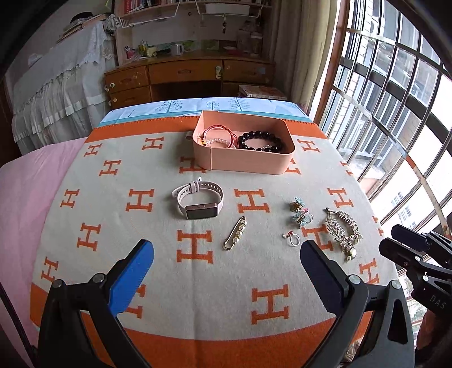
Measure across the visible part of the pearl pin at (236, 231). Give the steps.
Real size ≈ 5.0 cm
Edges: (226, 250), (245, 218)
Apparent size = sqrt((245 - 226)^2 + (250 - 218)^2) = 37 px
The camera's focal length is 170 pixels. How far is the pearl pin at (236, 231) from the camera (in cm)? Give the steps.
Depth = focal length * real size / apparent size = 170 * 5.0 / 37 = 23.0 cm
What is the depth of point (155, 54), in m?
1.008
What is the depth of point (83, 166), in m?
0.295
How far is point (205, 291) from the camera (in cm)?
17.7
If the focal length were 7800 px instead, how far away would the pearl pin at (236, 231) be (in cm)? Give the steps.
Depth = focal length * real size / apparent size = 7800 * 5.0 / 37 = 1054.1 cm
